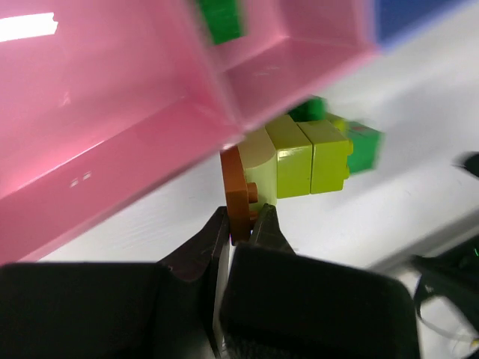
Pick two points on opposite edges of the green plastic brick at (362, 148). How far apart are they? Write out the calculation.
Physical size: about 3.4 cm
Opposite edges: (360, 171), (366, 126)
Apparent size = sqrt((366 - 360)^2 + (171 - 126)^2) = 45 px
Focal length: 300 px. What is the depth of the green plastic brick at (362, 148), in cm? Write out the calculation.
Depth = focal length * physical size / apparent size = 300 * 3.4 / 45 = 22.7 cm
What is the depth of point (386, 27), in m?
0.14
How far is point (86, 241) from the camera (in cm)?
19.7
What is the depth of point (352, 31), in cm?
13.6
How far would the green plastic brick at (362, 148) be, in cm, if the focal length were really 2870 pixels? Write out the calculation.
Depth = focal length * physical size / apparent size = 2870 * 3.4 / 45 = 216.8 cm
